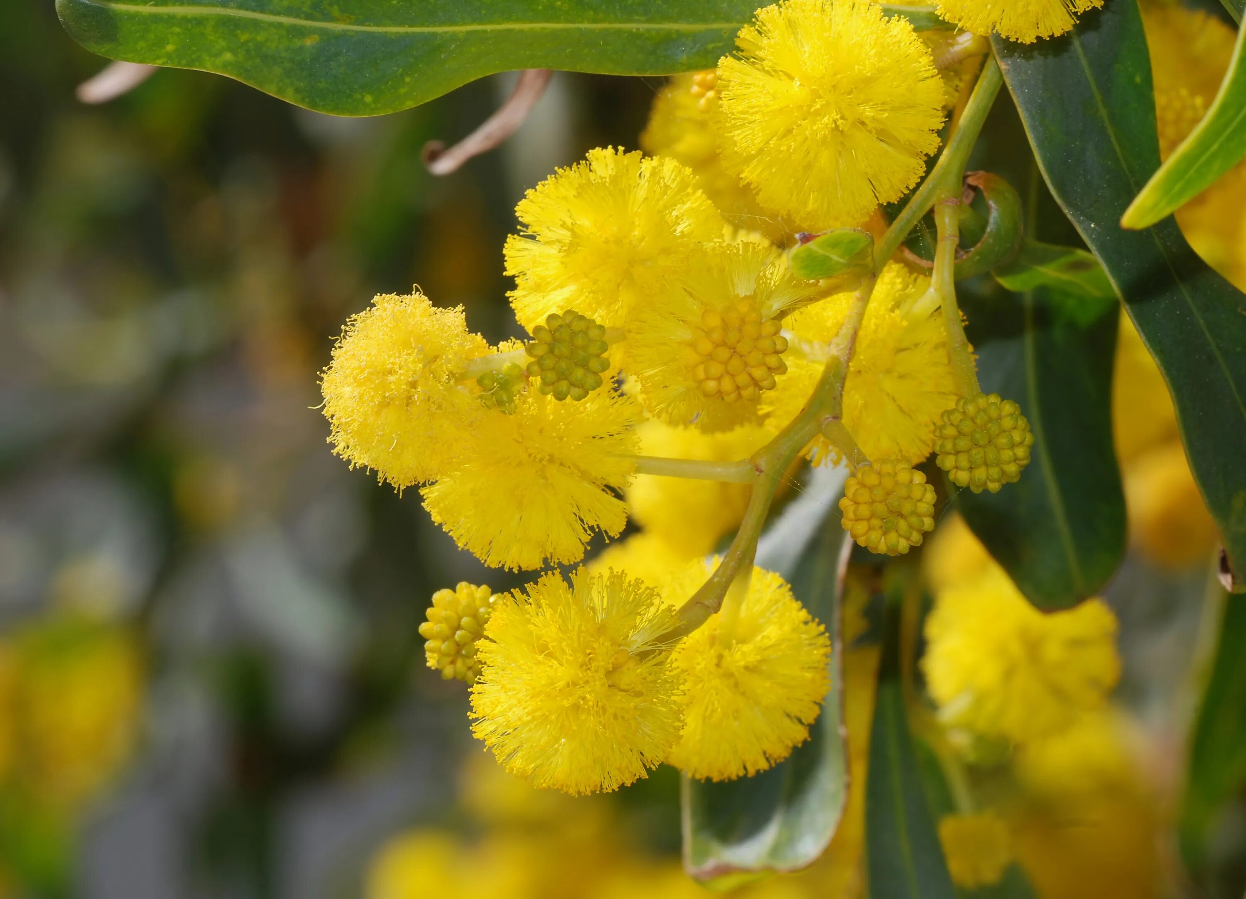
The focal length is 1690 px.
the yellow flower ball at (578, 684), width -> 0.013 m.
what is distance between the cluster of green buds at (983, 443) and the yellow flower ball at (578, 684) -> 0.027 m.
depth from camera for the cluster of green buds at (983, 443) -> 0.096 m.
